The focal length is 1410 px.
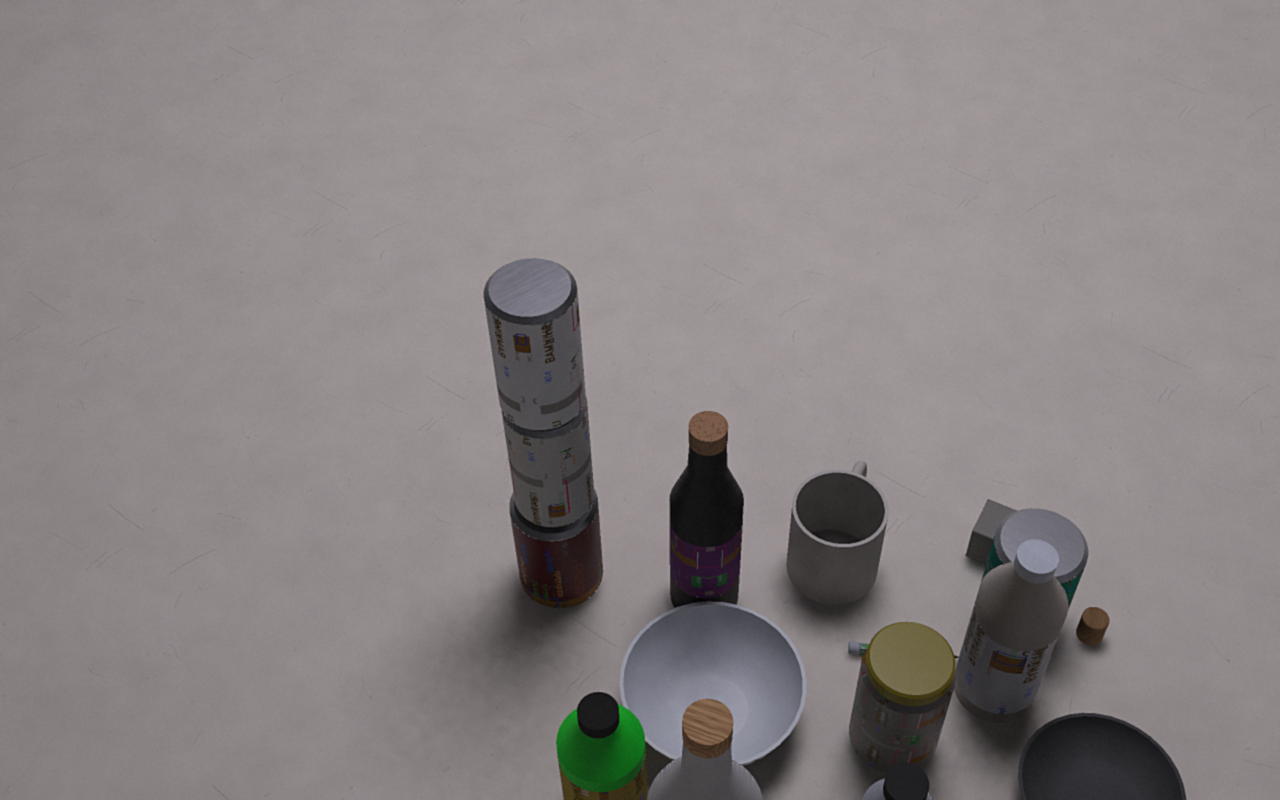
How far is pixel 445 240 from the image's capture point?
1541mm

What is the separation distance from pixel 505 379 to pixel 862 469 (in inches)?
14.26

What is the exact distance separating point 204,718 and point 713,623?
429 millimetres

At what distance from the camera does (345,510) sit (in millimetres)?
1305

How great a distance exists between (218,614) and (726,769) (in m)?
0.570

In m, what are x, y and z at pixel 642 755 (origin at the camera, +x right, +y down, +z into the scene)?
(0.002, 0.258, 1.026)

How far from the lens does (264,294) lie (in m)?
1.492

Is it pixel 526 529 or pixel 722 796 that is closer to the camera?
pixel 722 796

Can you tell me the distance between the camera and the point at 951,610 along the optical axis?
1.222 meters

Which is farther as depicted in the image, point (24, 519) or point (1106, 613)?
point (24, 519)

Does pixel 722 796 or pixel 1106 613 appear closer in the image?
pixel 722 796

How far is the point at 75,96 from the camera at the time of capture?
1.722 m

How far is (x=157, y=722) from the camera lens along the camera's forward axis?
1168 mm

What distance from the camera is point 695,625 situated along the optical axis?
1.182m

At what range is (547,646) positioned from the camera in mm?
1207

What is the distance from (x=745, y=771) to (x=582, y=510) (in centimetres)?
30.3

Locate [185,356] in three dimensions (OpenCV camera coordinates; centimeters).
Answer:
(-46.2, -4.4, 143.6)
